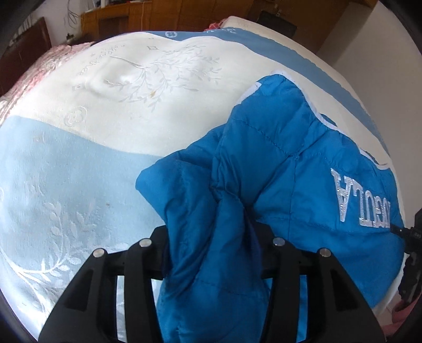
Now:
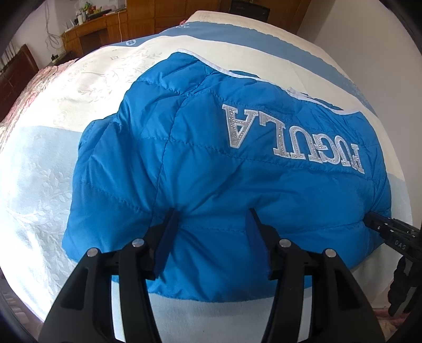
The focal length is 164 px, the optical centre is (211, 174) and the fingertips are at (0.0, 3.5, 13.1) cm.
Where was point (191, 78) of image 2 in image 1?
[302, 131]
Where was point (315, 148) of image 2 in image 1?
[375, 212]
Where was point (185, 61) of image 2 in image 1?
[295, 103]
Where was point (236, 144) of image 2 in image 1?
[343, 217]
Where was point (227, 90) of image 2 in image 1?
[331, 151]
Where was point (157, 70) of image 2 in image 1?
[264, 112]
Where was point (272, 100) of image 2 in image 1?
[356, 163]
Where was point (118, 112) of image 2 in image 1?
[219, 168]
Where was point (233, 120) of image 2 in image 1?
[339, 190]
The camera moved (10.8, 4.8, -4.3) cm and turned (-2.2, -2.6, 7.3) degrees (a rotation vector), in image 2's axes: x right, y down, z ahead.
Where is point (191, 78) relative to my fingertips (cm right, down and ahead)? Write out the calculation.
Same point in image 1: (302, 131)
Lens distortion: too large to triangulate
Estimated depth ≈ 16.4 cm
Right of the camera ≈ -2.3 cm
Down from the camera ≈ -11.0 cm
From the fingertips = (right, down, depth) − fingertips = (-2.3, -11.0, 16.4) − (0.0, 3.5, 13.1) = (-2.3, -14.5, 3.3) cm
Between the fingers? no
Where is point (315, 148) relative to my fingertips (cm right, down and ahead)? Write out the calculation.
Same point in image 1: (375, 212)
Lens distortion: too large to triangulate
Estimated depth ≈ 16.2 cm
Right of the camera ≈ 12.1 cm
Down from the camera ≈ -3.0 cm
From the fingertips = (right, down, depth) − fingertips = (12.1, -3.0, 16.2) − (0.0, 3.5, 13.1) = (12.1, -6.5, 3.1) cm
Between the fingers? no
